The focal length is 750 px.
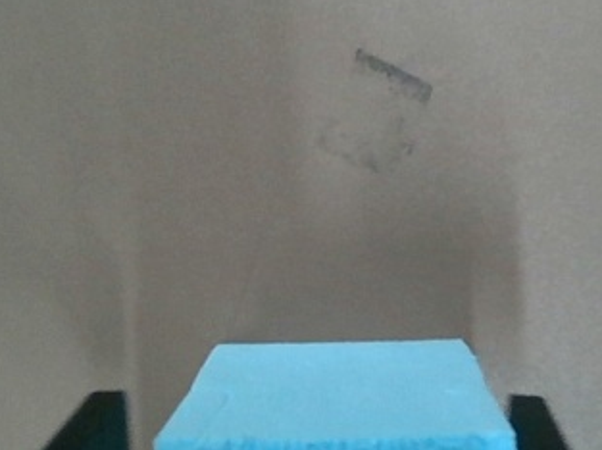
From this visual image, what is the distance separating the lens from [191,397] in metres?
0.14

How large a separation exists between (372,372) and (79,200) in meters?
0.08

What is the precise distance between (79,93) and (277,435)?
0.318 feet

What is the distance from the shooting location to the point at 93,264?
0.18 metres

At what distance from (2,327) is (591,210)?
5.55 inches

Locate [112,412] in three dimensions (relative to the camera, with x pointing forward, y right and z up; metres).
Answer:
(0.152, -0.037, -0.036)

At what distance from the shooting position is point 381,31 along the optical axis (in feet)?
0.56

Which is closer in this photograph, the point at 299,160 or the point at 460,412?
the point at 460,412

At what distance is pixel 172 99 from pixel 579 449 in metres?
0.13

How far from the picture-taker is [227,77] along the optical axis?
0.17 m

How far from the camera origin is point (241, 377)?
0.495ft

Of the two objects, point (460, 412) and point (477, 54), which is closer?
point (460, 412)

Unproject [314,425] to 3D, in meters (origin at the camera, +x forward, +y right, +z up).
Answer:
(0.124, 0.002, -0.032)

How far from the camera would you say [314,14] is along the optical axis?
0.559 feet

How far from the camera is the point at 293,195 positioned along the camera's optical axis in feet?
0.57

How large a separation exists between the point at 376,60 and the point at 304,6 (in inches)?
0.81

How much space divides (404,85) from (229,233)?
0.05 m

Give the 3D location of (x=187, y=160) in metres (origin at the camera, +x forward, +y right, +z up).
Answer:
(0.176, -0.026, 0.015)

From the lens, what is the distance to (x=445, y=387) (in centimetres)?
14.2

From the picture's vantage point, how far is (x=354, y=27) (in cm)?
17.0
